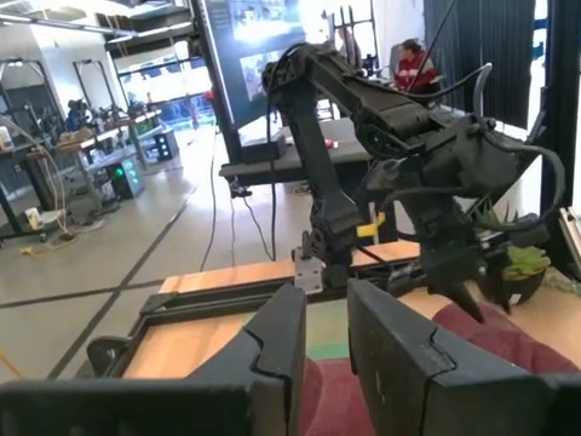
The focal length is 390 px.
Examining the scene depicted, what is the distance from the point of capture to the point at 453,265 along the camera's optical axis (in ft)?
1.33

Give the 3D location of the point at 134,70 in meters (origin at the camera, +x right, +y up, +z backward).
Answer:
(-1.985, 1.876, -4.966)

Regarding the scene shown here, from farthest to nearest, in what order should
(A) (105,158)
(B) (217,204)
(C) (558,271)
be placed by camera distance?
1. (A) (105,158)
2. (B) (217,204)
3. (C) (558,271)

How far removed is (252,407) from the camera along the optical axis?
1.41 inches

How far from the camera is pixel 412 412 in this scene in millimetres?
64

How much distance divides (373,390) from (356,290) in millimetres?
23

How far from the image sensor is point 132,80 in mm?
5007

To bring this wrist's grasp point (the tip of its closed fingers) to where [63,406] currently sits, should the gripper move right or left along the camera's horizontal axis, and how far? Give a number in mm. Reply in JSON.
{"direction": "left", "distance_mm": 29}

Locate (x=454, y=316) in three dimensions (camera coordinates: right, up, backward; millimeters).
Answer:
(212, -127, -506)

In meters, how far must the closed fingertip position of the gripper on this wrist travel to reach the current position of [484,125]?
0.34

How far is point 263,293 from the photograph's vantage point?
73.0cm

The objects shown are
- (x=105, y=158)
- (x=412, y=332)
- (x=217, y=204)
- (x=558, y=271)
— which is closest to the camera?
(x=412, y=332)

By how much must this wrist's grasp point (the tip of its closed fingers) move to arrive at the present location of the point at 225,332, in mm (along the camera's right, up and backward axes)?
(-119, -175, -555)

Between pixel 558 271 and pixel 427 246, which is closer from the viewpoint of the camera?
pixel 427 246

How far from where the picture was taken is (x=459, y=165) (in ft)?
1.25

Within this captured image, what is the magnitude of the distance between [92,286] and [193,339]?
2571mm

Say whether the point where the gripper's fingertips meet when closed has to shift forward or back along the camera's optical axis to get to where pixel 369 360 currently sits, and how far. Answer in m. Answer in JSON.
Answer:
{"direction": "back", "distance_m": 0.026}

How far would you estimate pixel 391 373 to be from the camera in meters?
0.07

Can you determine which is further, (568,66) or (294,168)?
(294,168)

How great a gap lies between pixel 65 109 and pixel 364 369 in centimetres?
547.3

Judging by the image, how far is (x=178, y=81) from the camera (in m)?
5.07

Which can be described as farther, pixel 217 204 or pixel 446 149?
pixel 217 204

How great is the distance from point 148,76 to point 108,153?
110.8 cm

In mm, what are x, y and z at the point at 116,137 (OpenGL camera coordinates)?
(-2283, 1057, -5110)

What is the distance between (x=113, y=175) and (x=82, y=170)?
480 millimetres

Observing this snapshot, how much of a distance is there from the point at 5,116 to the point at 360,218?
4.62 meters

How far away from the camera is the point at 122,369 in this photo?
61.1 cm
